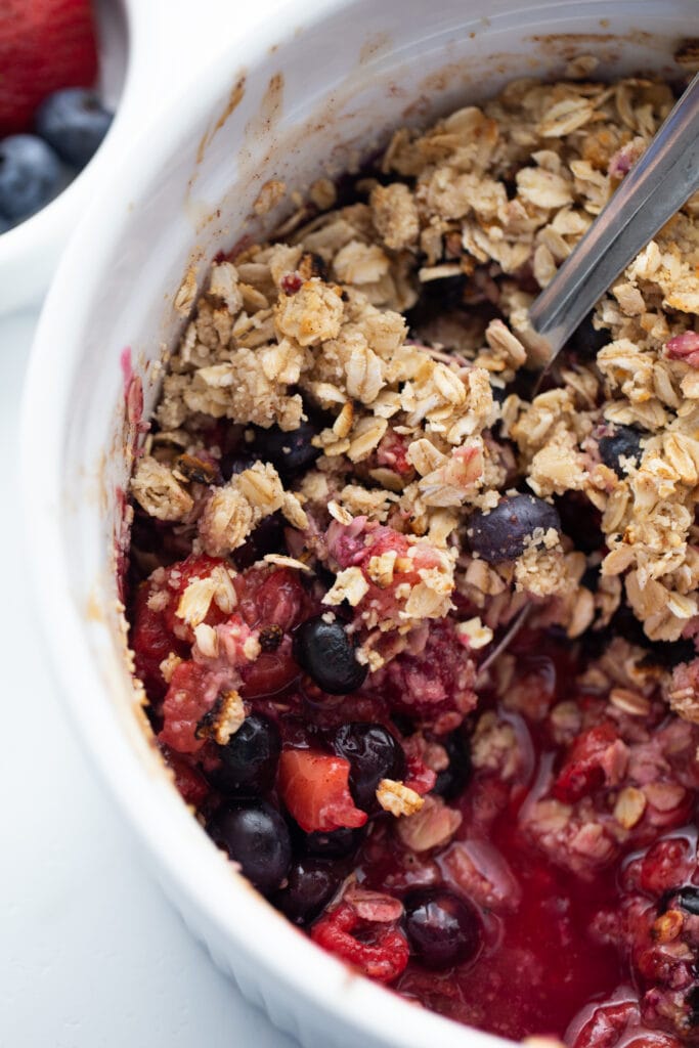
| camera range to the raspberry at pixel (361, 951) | 30 cm |
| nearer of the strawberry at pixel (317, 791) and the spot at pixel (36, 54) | The strawberry at pixel (317, 791) |
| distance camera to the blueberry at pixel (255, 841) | 29 cm |
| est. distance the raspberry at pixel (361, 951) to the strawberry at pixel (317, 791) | 3 cm |
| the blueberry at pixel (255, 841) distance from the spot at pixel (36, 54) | 17 cm |
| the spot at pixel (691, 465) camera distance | 30 cm |
